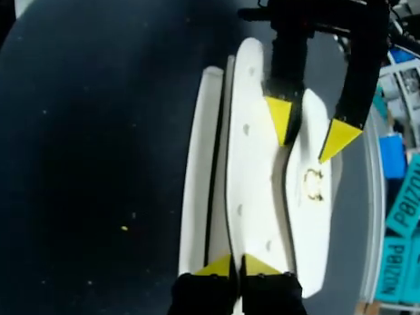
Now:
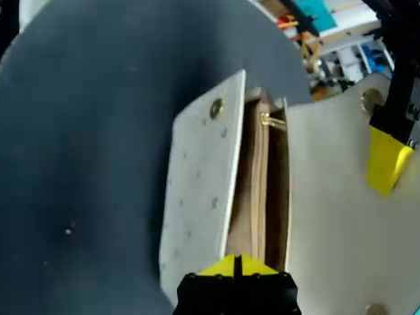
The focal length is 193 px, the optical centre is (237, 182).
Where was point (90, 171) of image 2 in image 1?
[155, 133]
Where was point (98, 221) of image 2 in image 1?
[172, 206]
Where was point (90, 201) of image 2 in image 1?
[158, 177]
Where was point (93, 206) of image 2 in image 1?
[164, 184]
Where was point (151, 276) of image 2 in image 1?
hidden
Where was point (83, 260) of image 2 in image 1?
[151, 269]
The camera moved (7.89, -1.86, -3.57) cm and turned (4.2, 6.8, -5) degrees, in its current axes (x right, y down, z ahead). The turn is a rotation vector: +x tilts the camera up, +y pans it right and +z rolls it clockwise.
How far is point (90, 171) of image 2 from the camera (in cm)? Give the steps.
In image 1: (155, 133)
Lens distortion: too large to triangulate
Estimated depth ≈ 15.0 cm
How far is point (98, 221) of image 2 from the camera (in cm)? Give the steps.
In image 1: (172, 206)
Lens distortion: too large to triangulate
Estimated depth ≈ 15.3 cm
